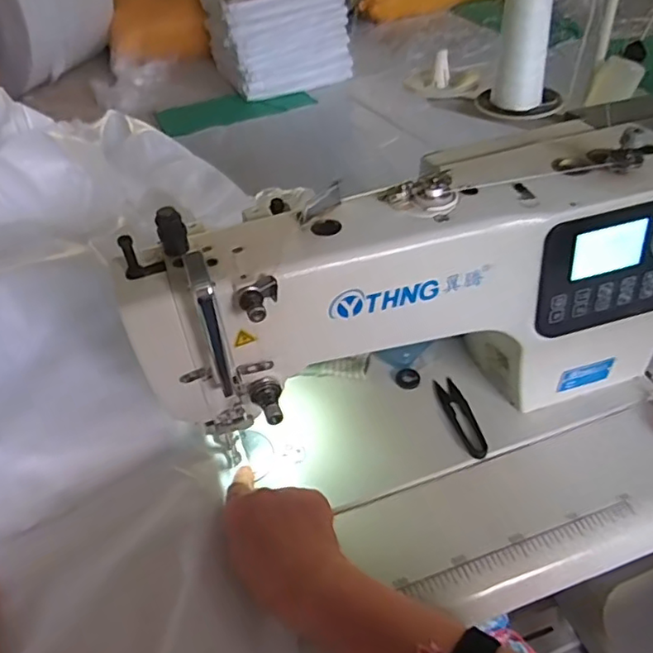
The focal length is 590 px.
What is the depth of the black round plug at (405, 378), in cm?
61.4
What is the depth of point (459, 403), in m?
0.569
